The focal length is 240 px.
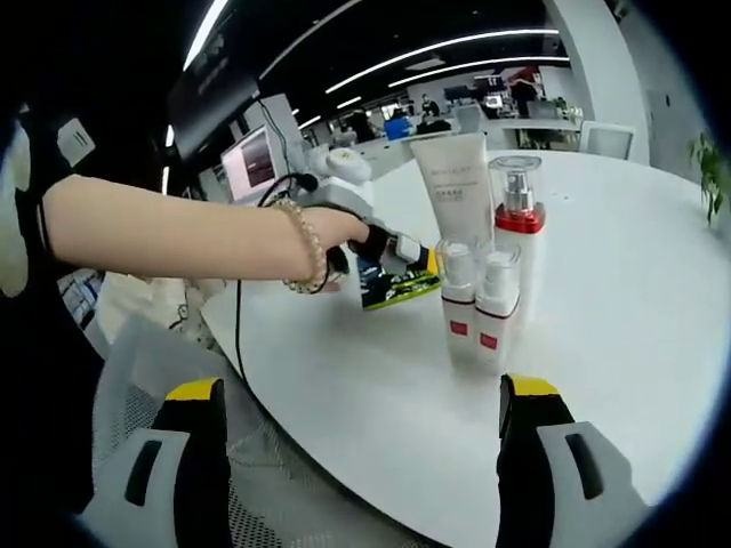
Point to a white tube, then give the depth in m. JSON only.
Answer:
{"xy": [452, 183], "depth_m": 0.170}

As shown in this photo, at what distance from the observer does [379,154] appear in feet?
8.664

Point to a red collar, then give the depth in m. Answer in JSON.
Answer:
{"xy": [516, 211], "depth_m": 0.144}

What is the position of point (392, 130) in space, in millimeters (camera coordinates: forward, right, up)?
(2506, 362, 1723)

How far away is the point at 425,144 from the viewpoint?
0.165 metres

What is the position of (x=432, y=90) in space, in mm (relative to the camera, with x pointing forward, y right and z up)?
(3899, 1500, 3937)

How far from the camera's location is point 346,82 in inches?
154.72

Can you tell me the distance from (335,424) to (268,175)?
2.515 ft

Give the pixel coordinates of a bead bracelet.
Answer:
[318, 257]

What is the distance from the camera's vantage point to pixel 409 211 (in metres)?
0.558

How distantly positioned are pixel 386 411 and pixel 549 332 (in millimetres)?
183

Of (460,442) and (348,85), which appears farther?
(348,85)

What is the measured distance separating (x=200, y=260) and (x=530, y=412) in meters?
0.203

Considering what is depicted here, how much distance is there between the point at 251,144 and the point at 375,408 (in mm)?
864

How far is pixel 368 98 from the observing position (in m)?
4.262

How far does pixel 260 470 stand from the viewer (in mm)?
167

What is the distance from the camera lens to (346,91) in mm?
4122

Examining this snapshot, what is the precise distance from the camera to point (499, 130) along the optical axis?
169.1 centimetres

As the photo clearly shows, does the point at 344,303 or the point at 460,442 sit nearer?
the point at 460,442

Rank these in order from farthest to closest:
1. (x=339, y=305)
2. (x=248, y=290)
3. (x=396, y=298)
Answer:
(x=248, y=290)
(x=339, y=305)
(x=396, y=298)
